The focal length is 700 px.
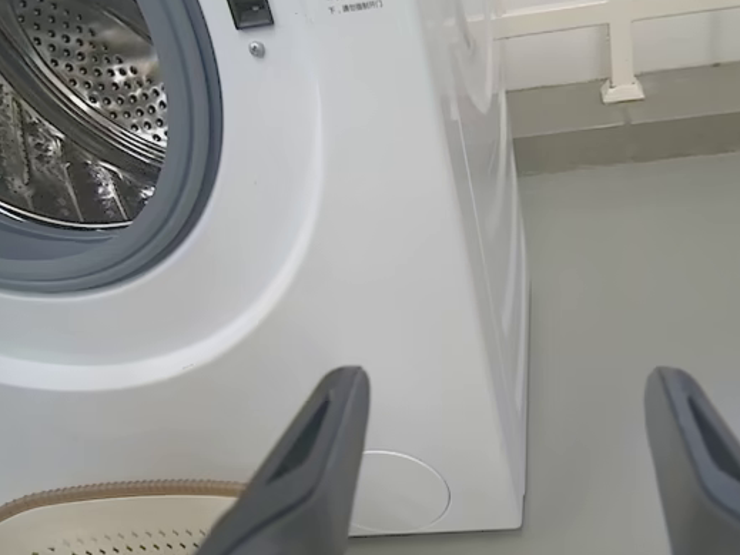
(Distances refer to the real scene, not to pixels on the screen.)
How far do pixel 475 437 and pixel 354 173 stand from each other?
225 mm

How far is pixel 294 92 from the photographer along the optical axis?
408mm

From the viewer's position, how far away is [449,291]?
0.44 metres

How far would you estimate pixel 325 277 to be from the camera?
0.46m

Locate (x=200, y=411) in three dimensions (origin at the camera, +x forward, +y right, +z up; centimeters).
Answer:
(55.0, -12.3, -9.9)

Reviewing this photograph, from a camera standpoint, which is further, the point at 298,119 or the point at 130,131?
the point at 130,131

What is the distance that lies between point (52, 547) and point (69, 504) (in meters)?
0.05

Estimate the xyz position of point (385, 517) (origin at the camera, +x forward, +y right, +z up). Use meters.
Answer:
(0.595, 0.015, -0.200)

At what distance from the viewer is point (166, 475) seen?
603 millimetres

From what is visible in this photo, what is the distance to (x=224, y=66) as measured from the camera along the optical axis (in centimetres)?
41.1

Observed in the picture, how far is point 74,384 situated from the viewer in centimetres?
56.2

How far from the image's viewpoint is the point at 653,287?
809mm

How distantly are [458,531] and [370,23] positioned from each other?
16.51 inches

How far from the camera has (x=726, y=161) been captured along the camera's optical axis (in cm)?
100.5

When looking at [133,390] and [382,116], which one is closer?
[382,116]

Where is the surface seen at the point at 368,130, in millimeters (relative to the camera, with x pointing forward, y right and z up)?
(393, 0, 82)

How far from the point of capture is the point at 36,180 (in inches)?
25.19

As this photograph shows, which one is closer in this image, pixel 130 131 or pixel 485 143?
pixel 485 143

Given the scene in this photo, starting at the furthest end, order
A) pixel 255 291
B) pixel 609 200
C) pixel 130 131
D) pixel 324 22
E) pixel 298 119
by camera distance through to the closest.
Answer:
pixel 609 200 > pixel 130 131 > pixel 255 291 > pixel 298 119 > pixel 324 22

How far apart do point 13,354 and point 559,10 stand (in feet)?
2.83

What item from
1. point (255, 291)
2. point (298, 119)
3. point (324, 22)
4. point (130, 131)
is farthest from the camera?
point (130, 131)

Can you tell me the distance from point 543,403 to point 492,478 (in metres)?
0.18

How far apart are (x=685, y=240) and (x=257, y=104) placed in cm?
65.6
